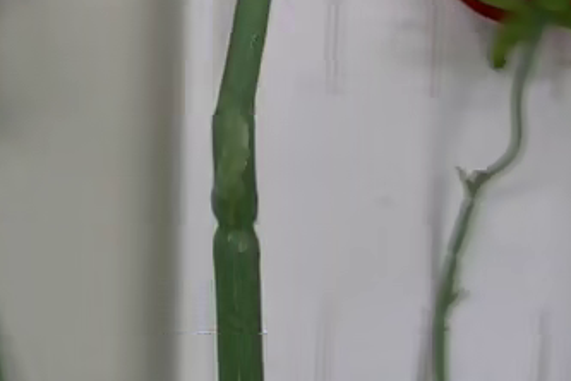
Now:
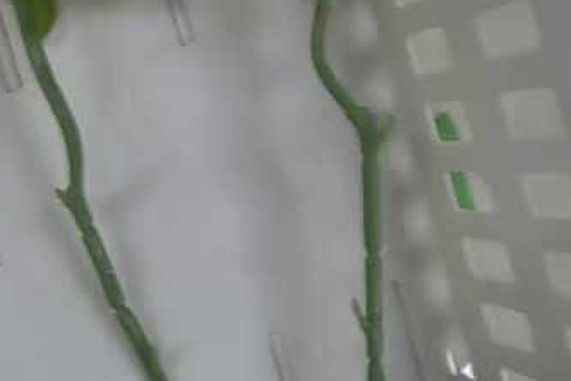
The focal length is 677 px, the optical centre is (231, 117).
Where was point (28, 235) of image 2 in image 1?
[410, 191]
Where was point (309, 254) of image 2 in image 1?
out of view
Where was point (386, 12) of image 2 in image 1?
out of view
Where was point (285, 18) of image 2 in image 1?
out of view
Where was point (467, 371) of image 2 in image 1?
out of view
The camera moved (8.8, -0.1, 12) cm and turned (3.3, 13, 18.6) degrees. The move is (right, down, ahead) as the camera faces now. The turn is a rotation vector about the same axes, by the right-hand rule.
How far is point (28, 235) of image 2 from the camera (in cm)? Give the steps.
Match in image 1: (410, 191)
Lens distortion: small
Corrected for the turn = (410, 191) rotated by (-3.3, -13, -18.6) degrees = (275, 192)
Disparity in x = 275 − 28 = 247 px
Pixels from centre = 275 − 231 = 44 px
Depth = (focal length × move right − pixels from centre × move ahead) / disparity = (677 × 8.8 − 44 × 12) / 247 = (5957.6 − 528) / 247 = 5429.6 / 247 = 22.0 cm
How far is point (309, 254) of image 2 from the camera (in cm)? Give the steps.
Match in image 1: out of view, so can't triangulate
Estimated depth ≈ 24.0 cm
